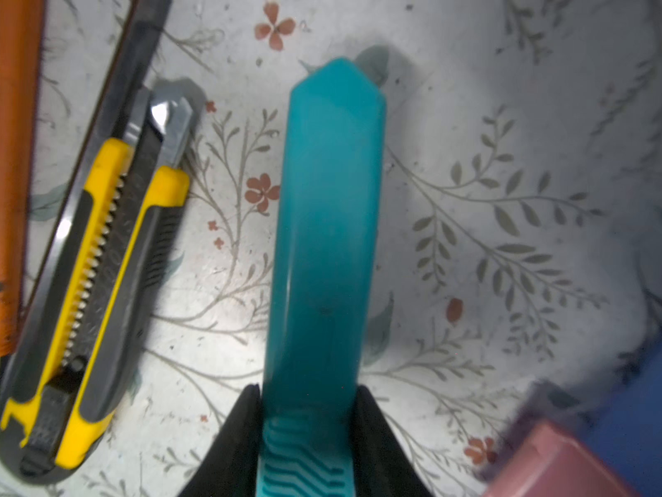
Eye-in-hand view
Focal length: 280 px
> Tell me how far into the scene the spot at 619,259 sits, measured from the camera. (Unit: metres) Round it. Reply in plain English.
The spot at 619,259 sits about 0.11 meters away.
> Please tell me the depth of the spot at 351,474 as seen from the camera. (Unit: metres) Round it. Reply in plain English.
0.08 meters from the camera.
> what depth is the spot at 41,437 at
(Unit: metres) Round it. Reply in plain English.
About 0.10 meters.
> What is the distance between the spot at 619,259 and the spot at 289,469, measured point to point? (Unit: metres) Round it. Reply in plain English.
About 0.13 meters apart.
